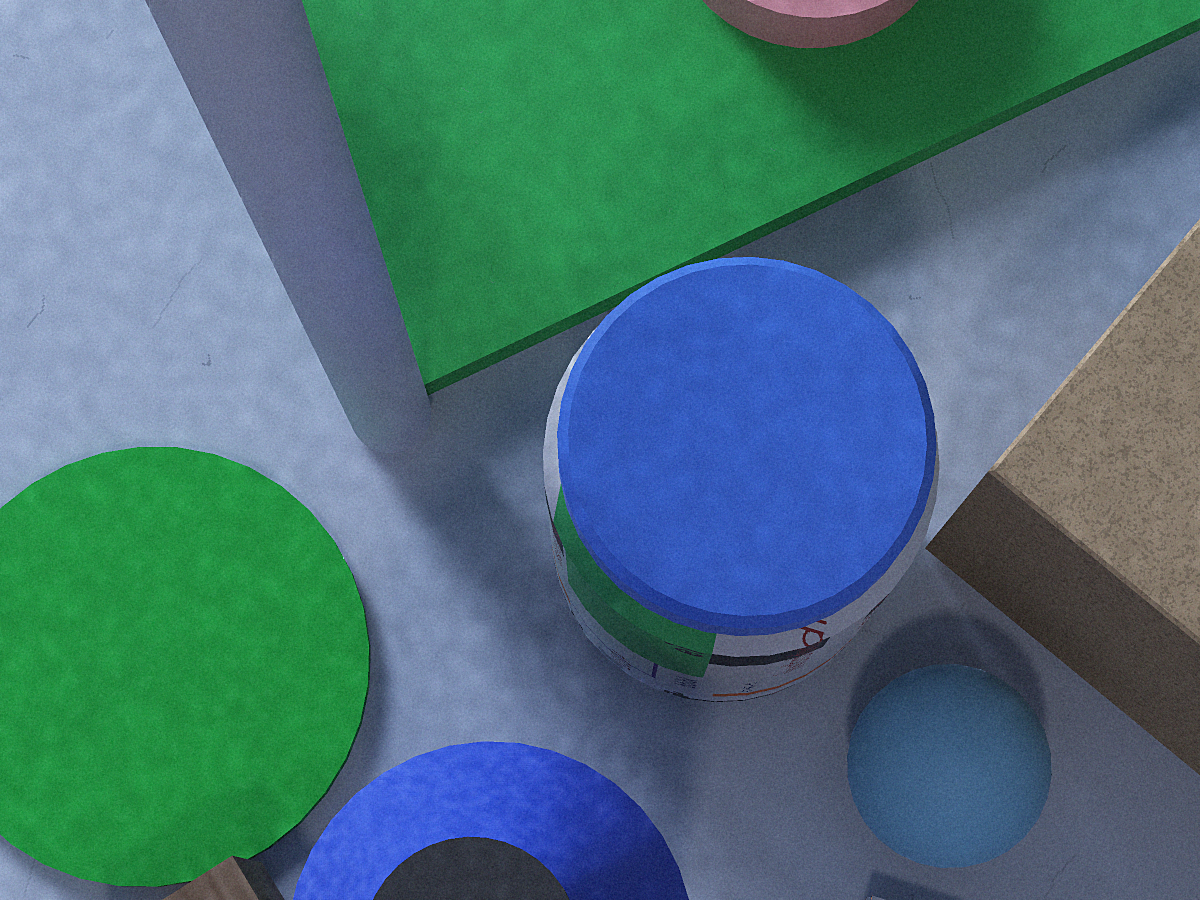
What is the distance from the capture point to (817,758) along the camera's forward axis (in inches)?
21.32

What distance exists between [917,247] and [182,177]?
0.558 ft

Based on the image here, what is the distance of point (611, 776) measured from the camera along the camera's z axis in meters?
0.541

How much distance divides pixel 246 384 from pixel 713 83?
4.98 inches

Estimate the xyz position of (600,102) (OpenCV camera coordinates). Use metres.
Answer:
(0.000, -0.079, 0.560)

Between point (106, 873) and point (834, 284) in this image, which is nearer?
point (834, 284)

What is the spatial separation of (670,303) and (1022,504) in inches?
3.07

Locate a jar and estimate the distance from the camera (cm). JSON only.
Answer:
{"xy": [737, 476], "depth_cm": 43.9}

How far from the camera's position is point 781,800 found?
21.24 inches

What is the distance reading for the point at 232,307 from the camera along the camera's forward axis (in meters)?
0.562

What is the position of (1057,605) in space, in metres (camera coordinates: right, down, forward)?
(0.094, 0.032, 0.506)

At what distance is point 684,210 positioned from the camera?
555 mm

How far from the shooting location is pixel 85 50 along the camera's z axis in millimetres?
574

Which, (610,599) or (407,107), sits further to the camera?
(407,107)

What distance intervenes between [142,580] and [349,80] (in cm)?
12.3

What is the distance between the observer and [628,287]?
1.808 feet

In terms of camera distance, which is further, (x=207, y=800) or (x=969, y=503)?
(x=207, y=800)

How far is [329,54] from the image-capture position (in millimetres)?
562
